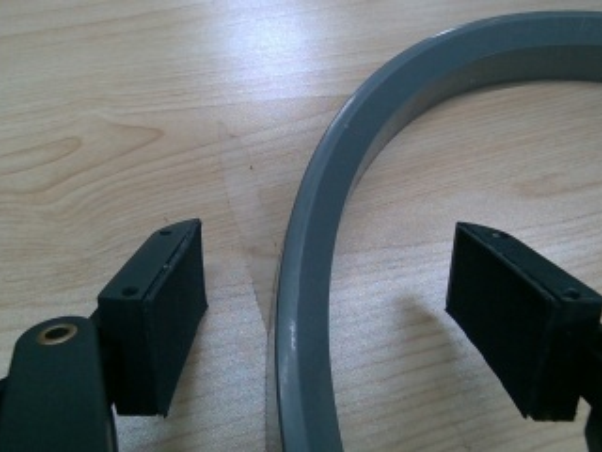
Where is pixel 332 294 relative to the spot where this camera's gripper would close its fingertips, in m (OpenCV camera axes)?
(0.002, 0.011, -0.003)

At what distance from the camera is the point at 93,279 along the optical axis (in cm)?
10.6

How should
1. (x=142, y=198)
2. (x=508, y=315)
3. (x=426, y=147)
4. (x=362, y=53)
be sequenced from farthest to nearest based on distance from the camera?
1. (x=362, y=53)
2. (x=426, y=147)
3. (x=142, y=198)
4. (x=508, y=315)

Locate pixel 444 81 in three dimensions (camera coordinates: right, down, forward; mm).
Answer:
(49, -50, 141)

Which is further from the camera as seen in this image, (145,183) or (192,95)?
(192,95)

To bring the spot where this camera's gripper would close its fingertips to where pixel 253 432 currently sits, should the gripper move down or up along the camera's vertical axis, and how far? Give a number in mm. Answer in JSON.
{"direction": "down", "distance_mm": 39}

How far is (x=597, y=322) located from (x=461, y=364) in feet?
0.150

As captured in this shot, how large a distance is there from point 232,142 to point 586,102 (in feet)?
0.457

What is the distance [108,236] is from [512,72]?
0.156 metres

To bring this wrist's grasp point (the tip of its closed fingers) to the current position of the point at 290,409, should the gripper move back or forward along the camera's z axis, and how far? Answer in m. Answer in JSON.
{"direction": "back", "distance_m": 0.039}

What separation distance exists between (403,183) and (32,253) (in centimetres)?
11.0

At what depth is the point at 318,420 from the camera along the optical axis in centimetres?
7.6

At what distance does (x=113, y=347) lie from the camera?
0.204 feet

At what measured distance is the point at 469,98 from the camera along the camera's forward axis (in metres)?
0.157

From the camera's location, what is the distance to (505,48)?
0.484 ft

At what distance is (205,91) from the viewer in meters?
0.146

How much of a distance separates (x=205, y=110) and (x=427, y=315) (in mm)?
97

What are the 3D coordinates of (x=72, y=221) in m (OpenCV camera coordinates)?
(-0.065, -0.001, 0.114)

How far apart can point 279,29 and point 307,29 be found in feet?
0.039

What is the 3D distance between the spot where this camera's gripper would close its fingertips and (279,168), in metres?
0.034

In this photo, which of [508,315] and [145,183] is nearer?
[508,315]

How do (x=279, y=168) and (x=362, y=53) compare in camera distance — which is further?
(x=362, y=53)

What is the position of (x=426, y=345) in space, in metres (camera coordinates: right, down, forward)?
(0.032, 0.031, 0.106)

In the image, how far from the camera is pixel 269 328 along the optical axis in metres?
0.095

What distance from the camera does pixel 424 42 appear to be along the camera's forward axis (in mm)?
136

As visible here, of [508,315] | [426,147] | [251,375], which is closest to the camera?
[508,315]

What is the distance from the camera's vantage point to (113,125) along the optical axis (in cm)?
13.3
